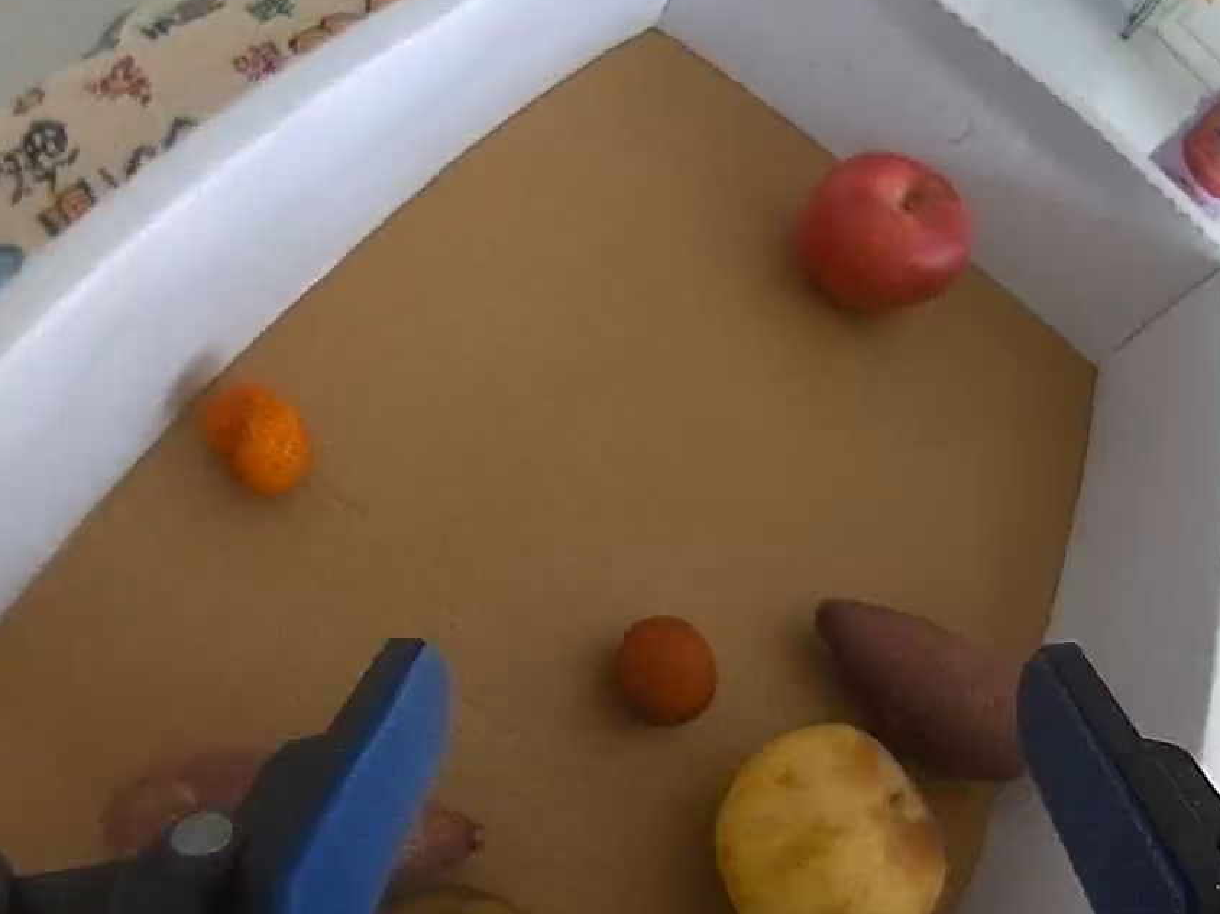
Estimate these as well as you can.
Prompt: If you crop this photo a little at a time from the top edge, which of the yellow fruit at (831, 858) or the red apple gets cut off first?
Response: The red apple.

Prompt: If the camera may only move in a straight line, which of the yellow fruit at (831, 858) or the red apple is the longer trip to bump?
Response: The red apple.

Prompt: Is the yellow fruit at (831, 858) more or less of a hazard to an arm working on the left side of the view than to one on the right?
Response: Less.

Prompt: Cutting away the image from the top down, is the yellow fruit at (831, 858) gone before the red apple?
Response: No.

